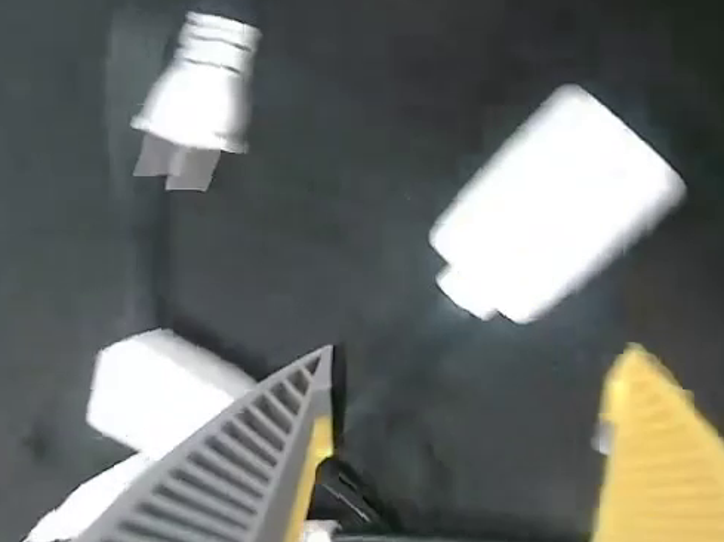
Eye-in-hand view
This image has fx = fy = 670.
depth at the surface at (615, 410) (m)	0.107
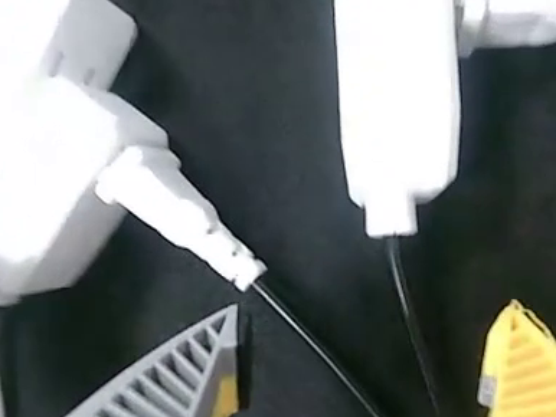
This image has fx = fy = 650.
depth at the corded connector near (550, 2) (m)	0.120
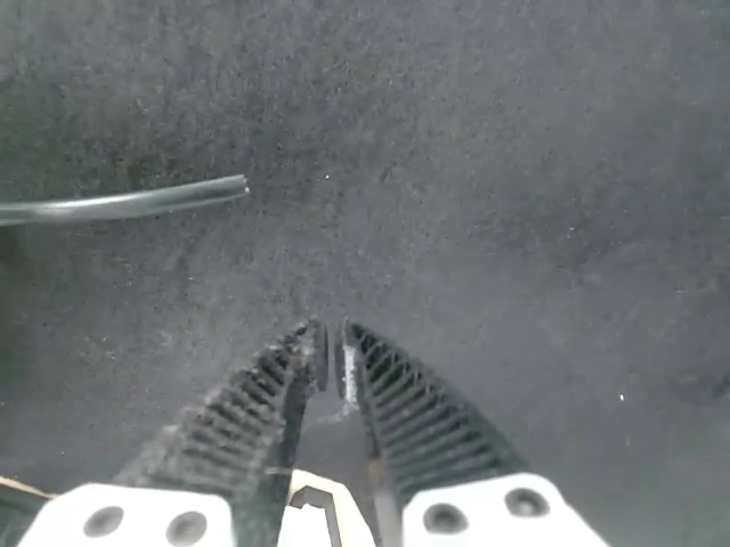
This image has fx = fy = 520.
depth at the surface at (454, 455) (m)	0.086
